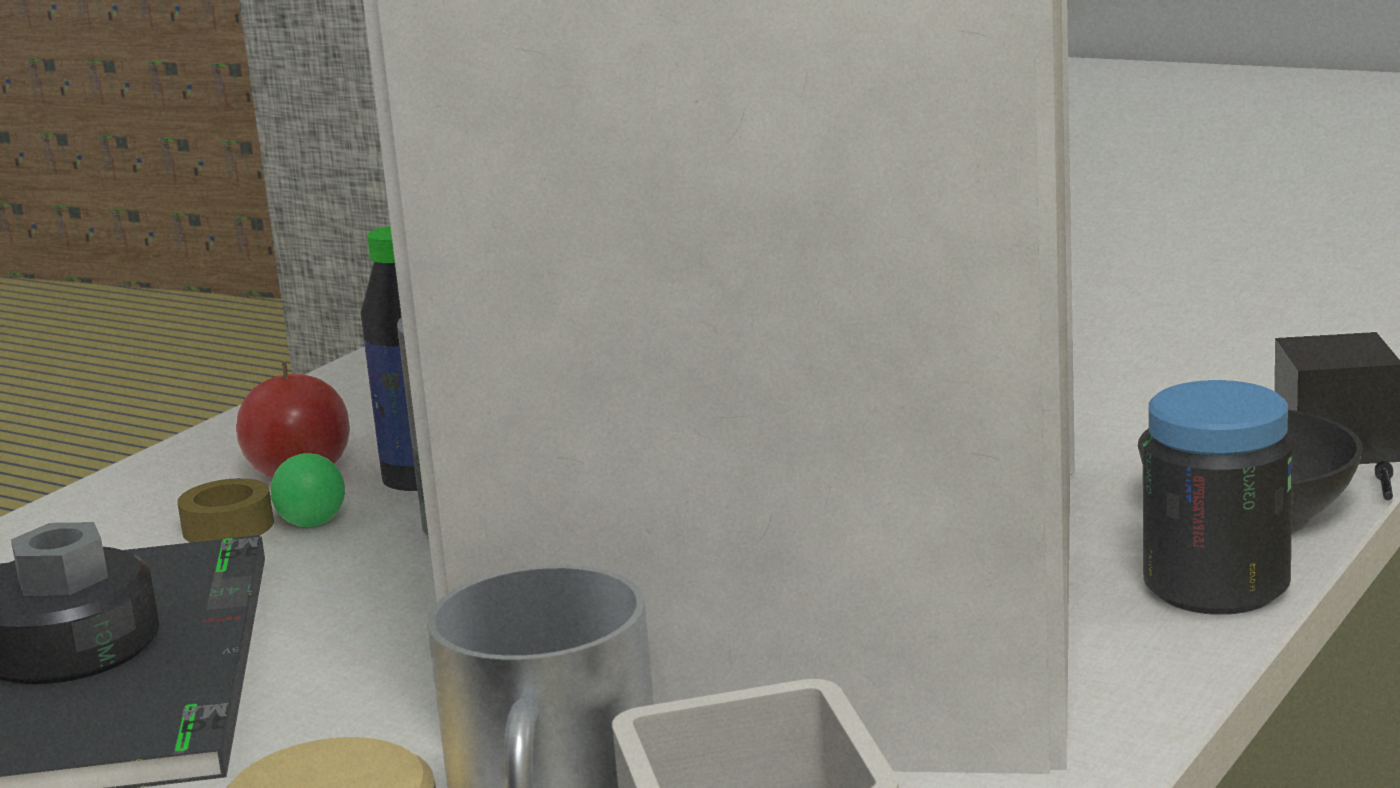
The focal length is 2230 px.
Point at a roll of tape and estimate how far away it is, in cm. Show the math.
Location: (225, 510)
Edges: (179, 514), (270, 503)
Apparent span = sqrt((270 - 179)^2 + (514 - 503)^2) = 92 px
Actual span: about 4.8 cm
Distance from the camera = focal length * actual span / apparent span = 2230 * 4.8 / 92 = 116.3 cm
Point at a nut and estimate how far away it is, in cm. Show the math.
Location: (59, 559)
Edges: (16, 567), (103, 551)
Apparent span = sqrt((103 - 16)^2 + (567 - 551)^2) = 88 px
Actual span: about 3.9 cm
Distance from the camera = focal length * actual span / apparent span = 2230 * 3.9 / 88 = 98.8 cm
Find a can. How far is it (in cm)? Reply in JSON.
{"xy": [76, 624], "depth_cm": 101.1}
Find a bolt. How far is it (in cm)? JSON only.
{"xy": [1385, 476], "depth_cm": 115.4}
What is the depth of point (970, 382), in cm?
85.5
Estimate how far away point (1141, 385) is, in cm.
132.7
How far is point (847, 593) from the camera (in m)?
0.894
